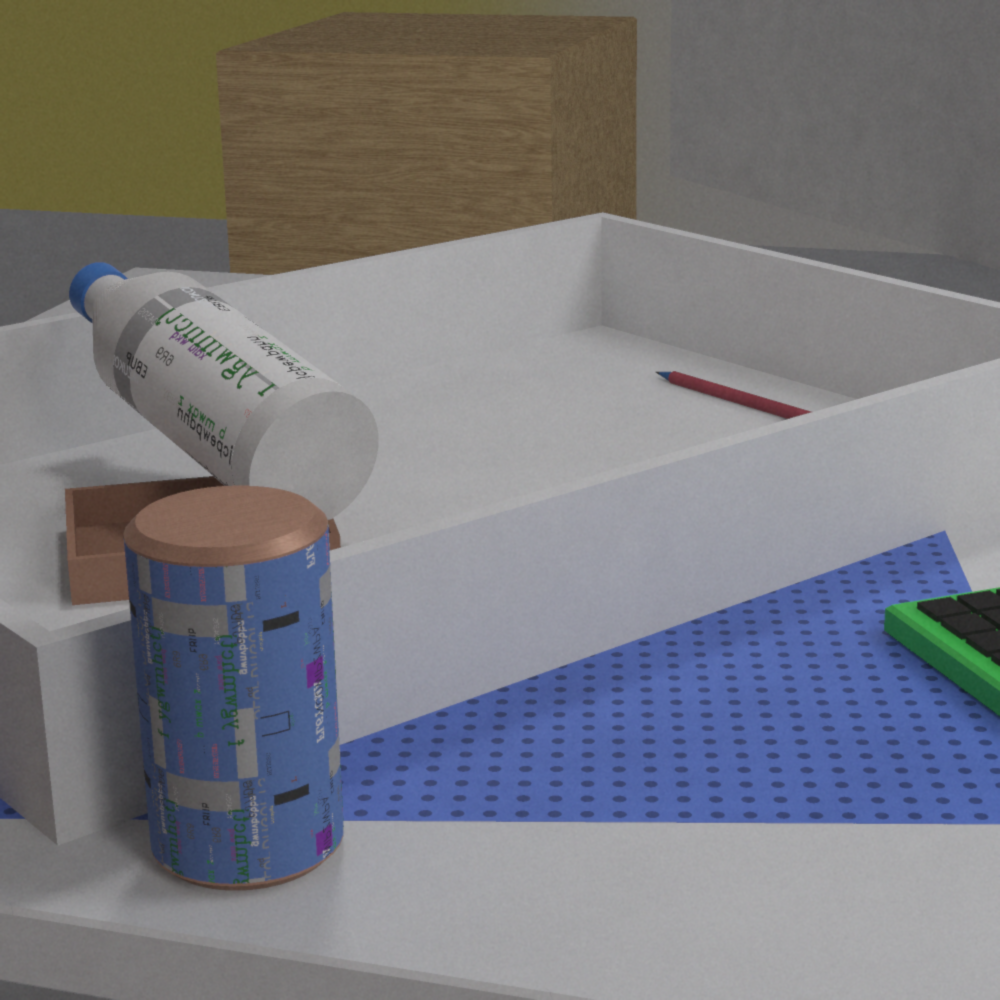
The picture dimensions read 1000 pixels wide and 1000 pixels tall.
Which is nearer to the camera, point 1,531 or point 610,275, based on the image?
point 1,531

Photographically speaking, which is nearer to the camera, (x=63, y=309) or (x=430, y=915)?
(x=430, y=915)

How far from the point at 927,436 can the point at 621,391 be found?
10.95 inches

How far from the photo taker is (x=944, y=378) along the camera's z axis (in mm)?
958

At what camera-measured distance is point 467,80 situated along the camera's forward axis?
291.5cm

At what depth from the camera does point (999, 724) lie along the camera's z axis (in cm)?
78.2

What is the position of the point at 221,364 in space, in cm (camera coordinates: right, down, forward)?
(-12.7, -6.2, 93.0)

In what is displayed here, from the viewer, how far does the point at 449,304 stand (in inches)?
49.43

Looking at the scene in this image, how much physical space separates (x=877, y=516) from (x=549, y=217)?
2.046 metres

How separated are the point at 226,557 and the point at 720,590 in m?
0.314

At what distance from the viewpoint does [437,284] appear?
1.246 m

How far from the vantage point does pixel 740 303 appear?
1232mm

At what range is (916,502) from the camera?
37.82 inches

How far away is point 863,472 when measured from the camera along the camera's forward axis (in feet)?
3.053

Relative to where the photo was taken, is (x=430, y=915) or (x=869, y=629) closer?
(x=430, y=915)

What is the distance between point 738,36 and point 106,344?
5086 mm

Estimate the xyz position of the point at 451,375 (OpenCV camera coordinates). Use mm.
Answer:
(-29, -75, 1236)
